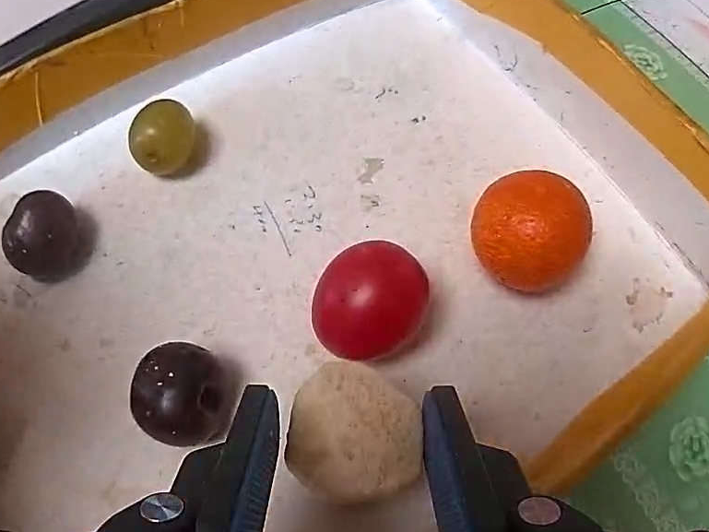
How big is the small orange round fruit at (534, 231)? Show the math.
True size ≈ 3.3 cm
Endpoints: (481, 196), (580, 261)
Size in the image = √((580 − 481)² + (261 − 196)²) = 118 px
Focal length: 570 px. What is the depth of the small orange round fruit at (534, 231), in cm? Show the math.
Distance from the camera = focal length × true size ÷ size in the image = 570 × 3.3 ÷ 118 = 15.9 cm
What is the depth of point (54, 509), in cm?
13.6
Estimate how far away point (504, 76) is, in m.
0.206
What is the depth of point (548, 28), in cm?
17.5
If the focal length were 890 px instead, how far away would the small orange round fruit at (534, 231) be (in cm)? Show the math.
Distance from the camera = focal length × true size ÷ size in the image = 890 × 3.3 ÷ 118 = 24.9 cm
